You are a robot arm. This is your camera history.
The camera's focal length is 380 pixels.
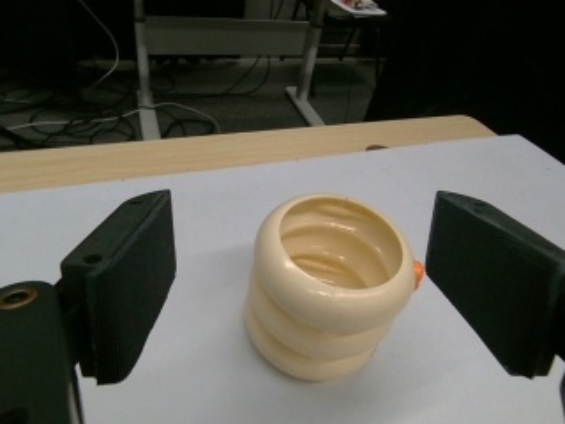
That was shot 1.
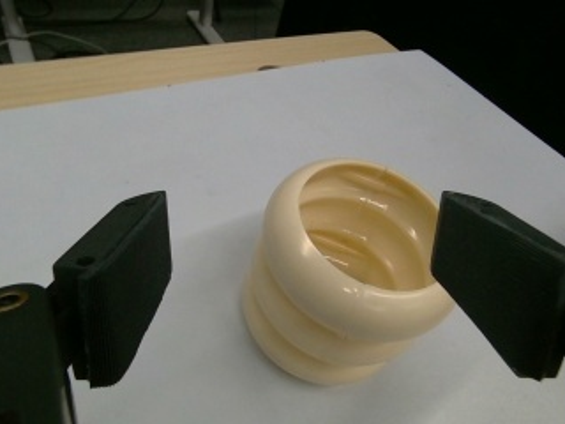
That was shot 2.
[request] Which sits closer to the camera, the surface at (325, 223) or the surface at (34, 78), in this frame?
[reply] In the comparison between the surface at (325, 223) and the surface at (34, 78), the closer to the camera is the surface at (325, 223).
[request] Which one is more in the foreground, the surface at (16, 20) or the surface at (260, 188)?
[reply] Of the surface at (16, 20) and the surface at (260, 188), the one in front from the camera's view is the surface at (260, 188).
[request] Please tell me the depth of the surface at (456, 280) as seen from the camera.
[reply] The camera sees the surface at (456, 280) at a depth of 9.5 centimeters.
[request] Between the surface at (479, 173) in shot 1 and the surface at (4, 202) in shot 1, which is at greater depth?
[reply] Comparing the surface at (4, 202) in shot 1 and the surface at (479, 173) in shot 1, the more distant object is the surface at (479, 173) in shot 1.
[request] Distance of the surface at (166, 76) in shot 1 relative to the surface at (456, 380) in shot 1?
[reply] Measured point to point, the surface at (456, 380) in shot 1 and the surface at (166, 76) in shot 1 are 197.3 centimeters apart.
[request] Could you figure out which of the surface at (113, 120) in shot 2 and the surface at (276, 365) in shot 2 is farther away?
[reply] Measured from the camera, the farther of the surface at (113, 120) in shot 2 and the surface at (276, 365) in shot 2 is the surface at (113, 120) in shot 2.
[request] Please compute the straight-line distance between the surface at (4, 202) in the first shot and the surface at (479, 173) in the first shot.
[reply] The direct distance between the surface at (4, 202) in the first shot and the surface at (479, 173) in the first shot works out to 54.1 centimeters.
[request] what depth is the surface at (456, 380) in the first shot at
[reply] The surface at (456, 380) in the first shot has a depth from the camera of 28.8 centimeters.
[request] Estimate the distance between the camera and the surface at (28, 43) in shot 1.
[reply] The camera is separated from the surface at (28, 43) in shot 1 by 133.4 centimeters.
